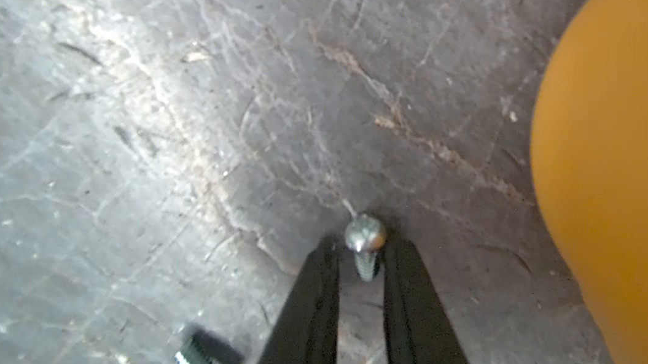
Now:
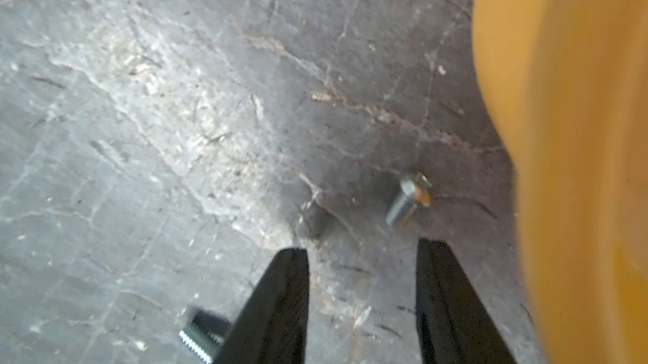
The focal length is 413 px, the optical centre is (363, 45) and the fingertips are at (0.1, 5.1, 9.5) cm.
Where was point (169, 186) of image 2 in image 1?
[197, 191]
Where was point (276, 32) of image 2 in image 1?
[352, 46]
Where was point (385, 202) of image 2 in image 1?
[425, 242]
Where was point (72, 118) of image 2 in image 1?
[100, 98]
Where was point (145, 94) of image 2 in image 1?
[192, 86]
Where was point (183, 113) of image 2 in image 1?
[231, 114]
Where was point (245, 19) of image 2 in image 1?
[323, 26]
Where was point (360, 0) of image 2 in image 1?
[448, 30]
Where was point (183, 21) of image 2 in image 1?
[254, 14]
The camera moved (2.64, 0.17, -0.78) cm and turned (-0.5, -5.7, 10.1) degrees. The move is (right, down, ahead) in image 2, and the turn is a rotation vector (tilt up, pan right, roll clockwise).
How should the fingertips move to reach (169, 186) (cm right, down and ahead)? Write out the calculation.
In image 1: (197, 191)
Lens distortion: small
Corrected for the turn = (197, 191) rotated by (0.5, 5.7, -10.1) degrees = (270, 205)
Shift in x = 270 - 169 = 101 px
Pixels from centre = 270 - 363 = -93 px
Depth = (focal length * move right - pixels from centre * move ahead) / shift = (413 * 2.64 - (-93) * (-0.78)) / 101 = (1090.32 - 72.54) / 101 = 1017.78 / 101 = 10.1 cm
Right of the camera ≈ -4.7 cm
Down from the camera ≈ 3.2 cm
From the fingertips = (right, down, depth) - fingertips = (-4.7, 3.2, 10.1) - (0.1, 5.1, 9.5) = (-4.8, -1.9, 0.6) cm
Between the fingers? maybe
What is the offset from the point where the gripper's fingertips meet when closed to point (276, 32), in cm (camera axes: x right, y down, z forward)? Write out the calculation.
In image 1: (352, 46)
Lens distortion: small
Corrected for the turn = (352, 46) rotated by (0.5, 5.7, -10.1) degrees = (393, 41)
Shift in x = 393 - 276 = 117 px
Pixels from centre = 393 - 363 = 30 px
Depth = (focal length * move right - pixels from centre * move ahead) / shift = (413 * 2.64 - 30 * (-0.78)) / 117 = (1090.32 - (-23.4)) / 117 = 1113.72 / 117 = 9.5 cm
Right of the camera = (x - centre x) * depth / focal length = (276 - 363) * 9.5 / 413 = -2.0 cm
Down from the camera = (y - centre y) * depth / focal length = (32 - 45) * 9.5 / 413 = -0.3 cm
From the fingertips = (right, down, depth) - fingertips = (-2.0, -0.3, 9.5) - (0.1, 5.1, 9.5) = (-2.1, -5.4, 0.0) cm
Between the fingers? no
